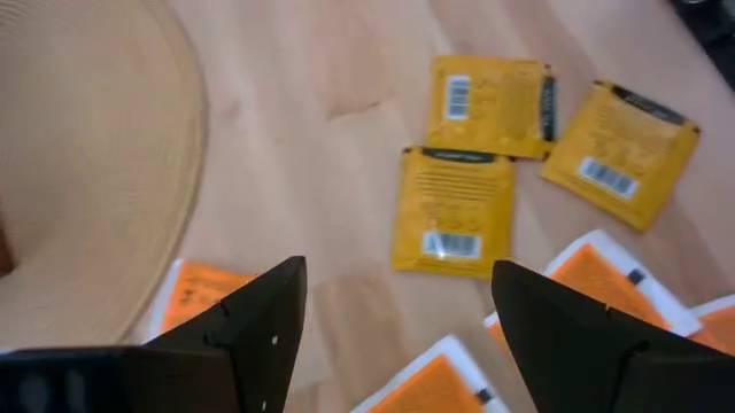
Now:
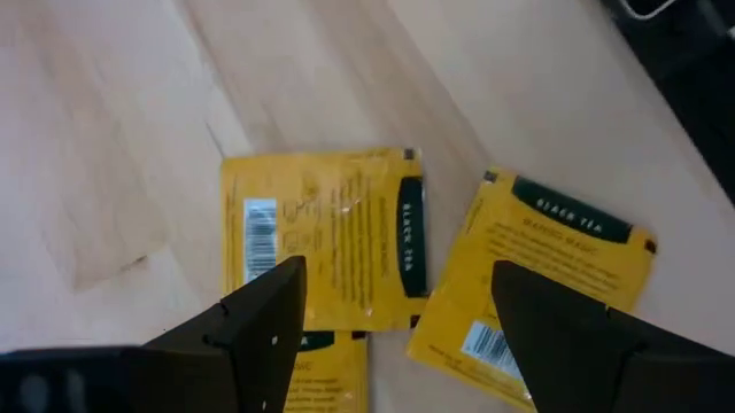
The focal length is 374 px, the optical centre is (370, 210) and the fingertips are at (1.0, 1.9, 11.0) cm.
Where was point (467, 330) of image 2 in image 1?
[581, 162]
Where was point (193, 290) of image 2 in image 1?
[406, 125]
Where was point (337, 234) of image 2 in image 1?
[504, 99]
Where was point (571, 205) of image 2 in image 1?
[647, 102]
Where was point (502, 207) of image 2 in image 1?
[605, 97]
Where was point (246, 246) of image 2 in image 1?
[448, 98]
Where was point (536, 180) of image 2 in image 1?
[626, 87]
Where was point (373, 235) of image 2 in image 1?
[526, 103]
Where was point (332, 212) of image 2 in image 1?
[502, 88]
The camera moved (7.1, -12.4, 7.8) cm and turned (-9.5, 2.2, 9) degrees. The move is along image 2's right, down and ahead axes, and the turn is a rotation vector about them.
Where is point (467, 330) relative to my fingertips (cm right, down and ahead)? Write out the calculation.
Match in image 1: (581, 162)
Lens distortion: small
Corrected for the turn = (581, 162) rotated by (9.5, -2.2, -9) degrees = (556, 66)
Parallax in y = 66 - 330 = -264 px
Pixels from centre = 66 - 210 = -144 px
Depth = (focal length × move down - pixels from centre × move ahead) / parallax = (374 × (-12.4) - (-144) × 7.8) / (-264) = (-4637.6 - (-1123.2)) / (-264) = -3514.4 / (-264) = 13.3 cm
Right of the camera = (x - centre x) × depth / focal length = (467 - 370) × 13.3 / 374 = 3.4 cm
Down from the camera = (y - centre y) × depth / focal length = (330 - 210) × 13.3 / 374 = 4.3 cm
Offset = (right, down, depth) - fingertips = (3.4, 4.3, 13.3) - (1.0, 1.9, 11.0) = (2.4, 2.4, 2.3) cm
Would the fingertips close on that exact spot? no
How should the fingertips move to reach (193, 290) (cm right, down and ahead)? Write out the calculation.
Match in image 1: (406, 125)
Lens distortion: small
Corrected for the turn = (406, 125) rotated by (9.5, -2.2, -9) degrees = (374, 53)
Parallax in y = 53 - 290 = -237 px
Pixels from centre = 53 - 210 = -157 px
Depth = (focal length × move down - pixels from centre × move ahead) / parallax = (374 × (-12.4) - (-157) × 7.8) / (-237) = (-4637.6 - (-1224.6)) / (-237) = -3413 / (-237) = 14.4 cm
Right of the camera = (x - centre x) × depth / focal length = (193 - 370) × 14.4 / 374 = -6.8 cm
Down from the camera = (y - centre y) × depth / focal length = (290 - 210) × 14.4 / 374 = 3.1 cm
Offset = (right, down, depth) - fingertips = (-6.8, 3.1, 14.4) - (1.0, 1.9, 11.0) = (-7.8, 1.2, 3.4) cm
Would the fingertips close on that exact spot? no
